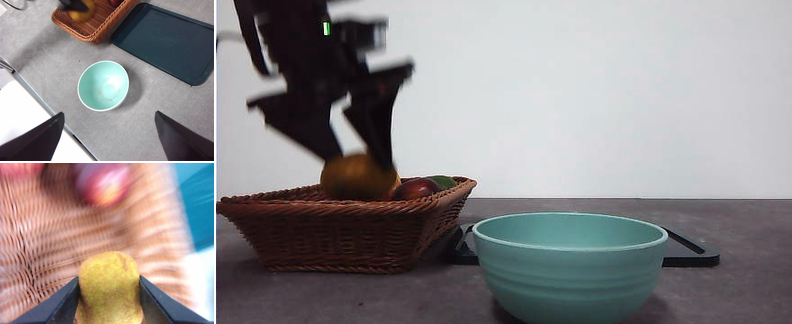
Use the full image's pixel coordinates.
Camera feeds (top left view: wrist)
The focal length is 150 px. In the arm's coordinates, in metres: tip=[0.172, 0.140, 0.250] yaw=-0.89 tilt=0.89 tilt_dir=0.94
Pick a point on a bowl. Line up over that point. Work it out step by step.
Bowl: pixel (104, 85)
Going straight down, the gripper lands at: (142, 142)
Offset right in the picture ~ -0.083 m
Offset up in the picture ~ 0.138 m
Picture right, in the arm's axes = (cos(yaw), sin(yaw)) = (cos(-0.89), sin(-0.89)) = (0.629, -0.777)
Picture up, in the arm's axes = (-sin(yaw), cos(yaw)) = (0.777, 0.629)
Move = offset right * picture right + offset up * picture up = -0.083 * (0.629, -0.777) + 0.138 * (0.777, 0.629) = (0.055, 0.151) m
Target = tip + move = (0.172, 0.140) + (0.055, 0.151) = (0.227, 0.291) m
Length of the move = sqrt(0.055**2 + 0.151**2) = 0.161 m
Lined up before moving (within 0.02 m)? 0.161 >= 0.02, so no
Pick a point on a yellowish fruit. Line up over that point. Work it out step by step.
Yellowish fruit: pixel (80, 13)
Going straight down, the gripper lands at: (142, 142)
Offset right in the picture ~ -0.136 m
Offset up in the picture ~ 0.339 m
Picture right, in the arm's axes = (cos(yaw), sin(yaw)) = (cos(-0.89), sin(-0.89)) = (0.629, -0.777)
Picture up, in the arm's axes = (-sin(yaw), cos(yaw)) = (0.777, 0.629)
Move = offset right * picture right + offset up * picture up = -0.136 * (0.629, -0.777) + 0.339 * (0.777, 0.629) = (0.178, 0.319) m
Target = tip + move = (0.172, 0.140) + (0.178, 0.319) = (0.350, 0.459) m
Length of the move = sqrt(0.178**2 + 0.319**2) = 0.365 m
Lined up before moving (within 0.02 m)? 0.365 >= 0.02, so no
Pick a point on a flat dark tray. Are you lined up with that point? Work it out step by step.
Flat dark tray: pixel (164, 39)
Going straight down, the gripper lands at: (142, 142)
Offset right in the picture ~ 0.081 m
Offset up in the picture ~ 0.246 m
Picture right, in the arm's axes = (cos(yaw), sin(yaw)) = (cos(-0.89), sin(-0.89)) = (0.629, -0.777)
Picture up, in the arm's axes = (-sin(yaw), cos(yaw)) = (0.777, 0.629)
Move = offset right * picture right + offset up * picture up = 0.081 * (0.629, -0.777) + 0.246 * (0.777, 0.629) = (0.242, 0.092) m
Target = tip + move = (0.172, 0.140) + (0.242, 0.092) = (0.414, 0.232) m
Length of the move = sqrt(0.242**2 + 0.092**2) = 0.259 m
Lined up (within 0.02 m)? 0.259 >= 0.02, so no
